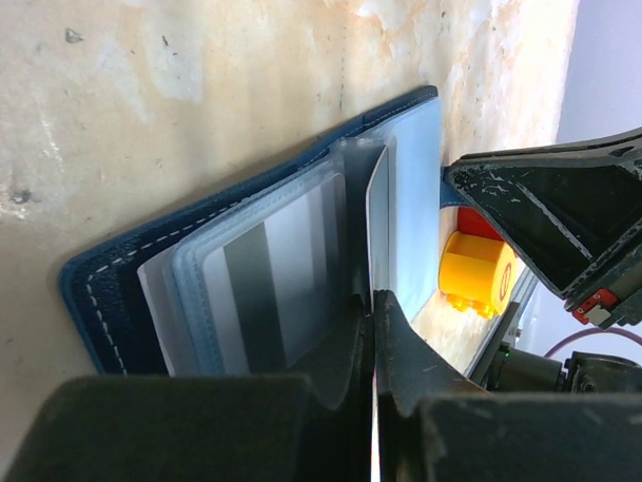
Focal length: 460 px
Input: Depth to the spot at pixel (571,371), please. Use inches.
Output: roughly 15.2in
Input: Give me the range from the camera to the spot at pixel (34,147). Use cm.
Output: roughly 7.5cm
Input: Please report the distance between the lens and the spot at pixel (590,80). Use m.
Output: roughly 0.551m
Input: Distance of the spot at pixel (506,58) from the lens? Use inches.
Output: roughly 11.1in
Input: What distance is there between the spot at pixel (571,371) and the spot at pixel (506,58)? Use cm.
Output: roughly 28.0cm
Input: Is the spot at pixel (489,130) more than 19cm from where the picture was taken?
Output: yep
